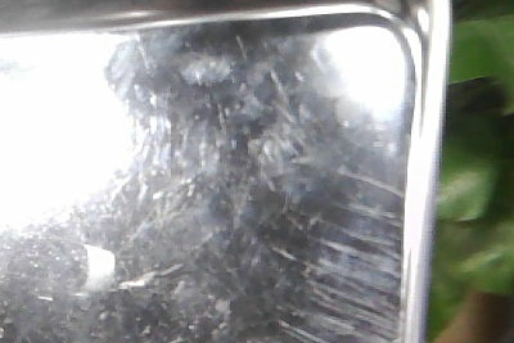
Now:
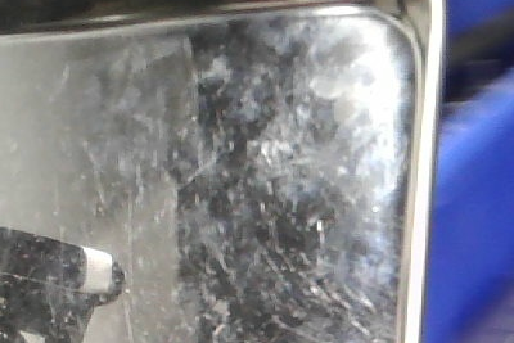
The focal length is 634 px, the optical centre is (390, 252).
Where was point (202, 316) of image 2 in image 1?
[203, 315]
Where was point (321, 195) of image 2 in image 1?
[323, 194]
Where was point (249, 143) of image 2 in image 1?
[252, 141]
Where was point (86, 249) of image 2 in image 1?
[88, 247]
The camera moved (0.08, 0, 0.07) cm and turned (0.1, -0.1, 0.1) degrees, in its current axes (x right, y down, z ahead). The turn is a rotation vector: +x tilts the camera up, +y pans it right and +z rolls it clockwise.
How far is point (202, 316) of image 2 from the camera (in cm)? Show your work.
Same point in image 1: (203, 315)
Lens distortion: small
With the camera's turn undone = (203, 315) rotated by (-0.1, 0.1, -0.1) degrees = (204, 316)
Shift in x = 204 - 202 = 2 px, too small to triangulate
Estimated depth ~ 15.4 cm
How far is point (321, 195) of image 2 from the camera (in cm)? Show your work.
Same point in image 1: (323, 194)
Lens distortion: small
With the camera's turn undone = (323, 194) rotated by (-0.1, 0.1, -0.1) degrees = (324, 195)
Shift in x = 324 - 321 = 3 px, too small to triangulate
Estimated depth ~ 15.0 cm
